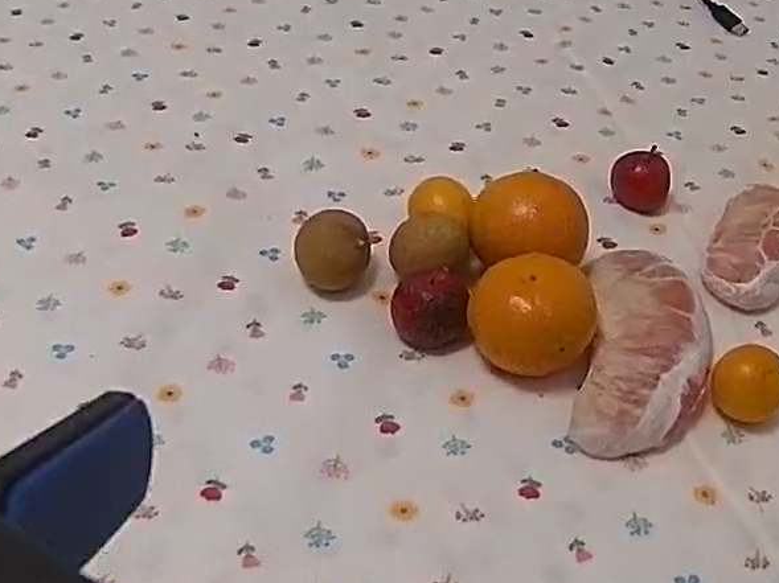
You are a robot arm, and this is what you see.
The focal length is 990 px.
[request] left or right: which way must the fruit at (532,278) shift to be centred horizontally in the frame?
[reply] Left
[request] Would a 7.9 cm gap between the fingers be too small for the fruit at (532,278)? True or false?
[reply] False
